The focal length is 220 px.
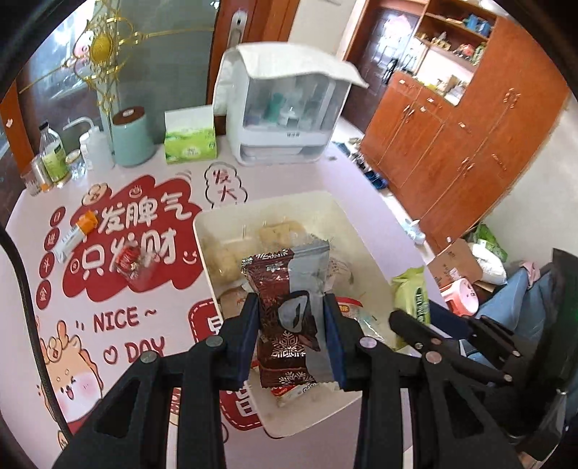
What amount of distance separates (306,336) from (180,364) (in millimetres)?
63

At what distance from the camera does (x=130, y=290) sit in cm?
29.4

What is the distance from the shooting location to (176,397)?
0.228m

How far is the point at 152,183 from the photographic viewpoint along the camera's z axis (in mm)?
427

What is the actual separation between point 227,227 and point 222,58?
399mm

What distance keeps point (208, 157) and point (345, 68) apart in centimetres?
39.5

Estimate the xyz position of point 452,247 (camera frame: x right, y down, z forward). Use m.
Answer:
(1.151, 0.019, 1.243)

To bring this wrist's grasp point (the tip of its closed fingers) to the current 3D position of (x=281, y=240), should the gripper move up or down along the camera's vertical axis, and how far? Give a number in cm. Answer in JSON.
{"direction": "up", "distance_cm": 4.2}

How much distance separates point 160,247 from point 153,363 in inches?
13.54

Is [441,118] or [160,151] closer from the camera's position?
[160,151]

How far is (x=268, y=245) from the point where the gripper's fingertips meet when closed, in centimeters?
23.7

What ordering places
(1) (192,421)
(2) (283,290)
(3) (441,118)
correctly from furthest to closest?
1. (3) (441,118)
2. (2) (283,290)
3. (1) (192,421)

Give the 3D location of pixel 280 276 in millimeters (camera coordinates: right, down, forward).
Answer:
(-4, 17, 115)

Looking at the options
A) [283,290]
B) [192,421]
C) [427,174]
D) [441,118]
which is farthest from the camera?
[427,174]

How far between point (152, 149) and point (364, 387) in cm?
63.1

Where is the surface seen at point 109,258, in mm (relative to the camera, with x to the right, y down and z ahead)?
(-326, 25, 310)

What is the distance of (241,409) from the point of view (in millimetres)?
243

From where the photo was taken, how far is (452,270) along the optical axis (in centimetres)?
125.8

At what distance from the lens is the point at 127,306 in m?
0.278

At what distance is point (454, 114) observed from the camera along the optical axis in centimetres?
108.5

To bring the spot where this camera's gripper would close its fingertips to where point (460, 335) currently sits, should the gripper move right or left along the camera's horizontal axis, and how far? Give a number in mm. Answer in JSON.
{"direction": "right", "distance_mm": 141}

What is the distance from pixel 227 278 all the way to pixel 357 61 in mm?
3336

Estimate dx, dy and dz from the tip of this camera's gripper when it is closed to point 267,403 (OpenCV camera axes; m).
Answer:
(-0.028, 0.189, 0.122)

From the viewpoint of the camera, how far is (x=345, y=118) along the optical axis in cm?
275.3

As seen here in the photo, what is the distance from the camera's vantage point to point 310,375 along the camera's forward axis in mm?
100

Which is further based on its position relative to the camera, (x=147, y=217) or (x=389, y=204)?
(x=389, y=204)

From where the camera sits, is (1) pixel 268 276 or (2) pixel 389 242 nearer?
(1) pixel 268 276
